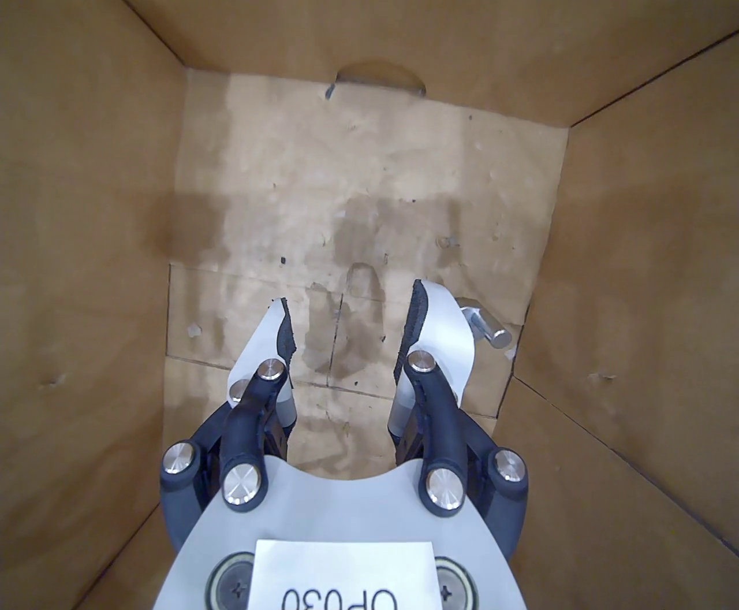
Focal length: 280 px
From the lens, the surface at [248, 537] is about 64 mm away.
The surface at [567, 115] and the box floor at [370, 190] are 114 mm apart.
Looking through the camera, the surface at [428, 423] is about 72 mm away.
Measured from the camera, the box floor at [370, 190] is 158 mm away.
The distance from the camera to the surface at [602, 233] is 119 mm.
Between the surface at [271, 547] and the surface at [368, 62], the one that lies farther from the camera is the surface at [368, 62].
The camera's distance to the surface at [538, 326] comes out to 153 mm.
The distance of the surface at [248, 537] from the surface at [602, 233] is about 177 mm.
